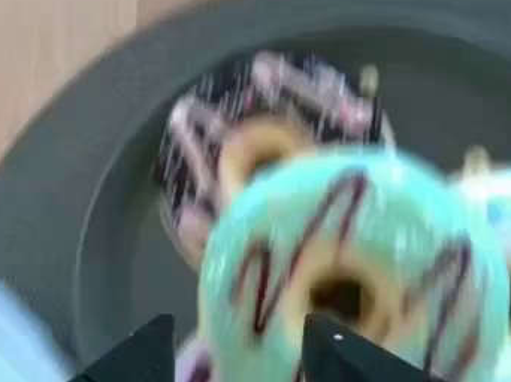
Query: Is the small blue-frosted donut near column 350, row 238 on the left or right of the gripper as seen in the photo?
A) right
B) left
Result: A
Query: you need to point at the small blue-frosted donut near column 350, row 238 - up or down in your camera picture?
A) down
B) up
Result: B
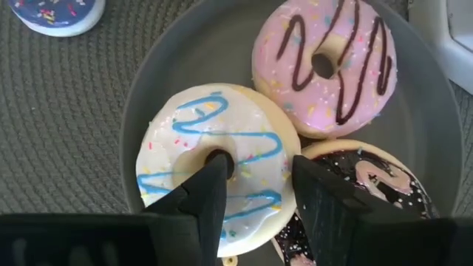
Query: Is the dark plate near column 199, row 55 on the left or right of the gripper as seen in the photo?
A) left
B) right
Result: A
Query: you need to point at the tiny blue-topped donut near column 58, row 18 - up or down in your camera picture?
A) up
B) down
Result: A
